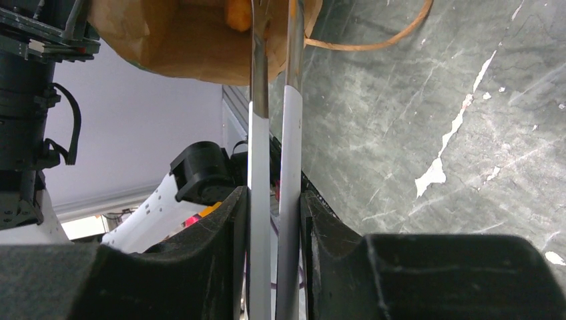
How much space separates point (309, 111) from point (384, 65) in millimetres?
133

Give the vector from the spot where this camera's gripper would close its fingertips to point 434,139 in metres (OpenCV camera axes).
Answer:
(0.111, -0.032, 0.059)

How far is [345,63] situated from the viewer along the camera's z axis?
28.0cm

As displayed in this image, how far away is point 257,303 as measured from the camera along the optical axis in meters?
0.11

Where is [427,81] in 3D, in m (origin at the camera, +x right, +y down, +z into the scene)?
(0.099, -0.055, 0.205)

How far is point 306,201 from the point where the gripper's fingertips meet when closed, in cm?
3.2

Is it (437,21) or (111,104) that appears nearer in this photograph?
(437,21)

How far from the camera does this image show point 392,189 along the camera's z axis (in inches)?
10.05

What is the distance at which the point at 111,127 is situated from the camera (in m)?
0.61

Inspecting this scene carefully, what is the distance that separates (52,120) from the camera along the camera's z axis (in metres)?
0.55

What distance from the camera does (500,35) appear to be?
0.16 m

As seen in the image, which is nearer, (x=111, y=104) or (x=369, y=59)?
(x=369, y=59)

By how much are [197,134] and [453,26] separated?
63.0 centimetres

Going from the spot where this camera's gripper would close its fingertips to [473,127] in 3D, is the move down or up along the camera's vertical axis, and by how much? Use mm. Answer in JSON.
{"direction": "up", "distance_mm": 38}

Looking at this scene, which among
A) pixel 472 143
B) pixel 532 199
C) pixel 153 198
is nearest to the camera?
pixel 532 199

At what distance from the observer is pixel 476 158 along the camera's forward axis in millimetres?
184

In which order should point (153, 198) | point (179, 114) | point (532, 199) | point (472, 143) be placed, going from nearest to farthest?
1. point (532, 199)
2. point (472, 143)
3. point (153, 198)
4. point (179, 114)

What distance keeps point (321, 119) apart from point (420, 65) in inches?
5.63

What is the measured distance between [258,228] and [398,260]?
97mm

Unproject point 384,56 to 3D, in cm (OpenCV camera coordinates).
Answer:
(7.8, -8.4, 23.6)

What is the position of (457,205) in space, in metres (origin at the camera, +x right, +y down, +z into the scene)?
(0.119, 0.033, 0.201)

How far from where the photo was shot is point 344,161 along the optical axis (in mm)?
311

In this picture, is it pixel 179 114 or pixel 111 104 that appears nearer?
pixel 111 104

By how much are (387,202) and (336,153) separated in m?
0.08

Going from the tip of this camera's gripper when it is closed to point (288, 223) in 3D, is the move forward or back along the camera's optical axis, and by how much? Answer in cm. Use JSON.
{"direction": "back", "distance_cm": 2.7}

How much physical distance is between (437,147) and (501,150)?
4.2 centimetres

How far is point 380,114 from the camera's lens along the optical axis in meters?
0.25
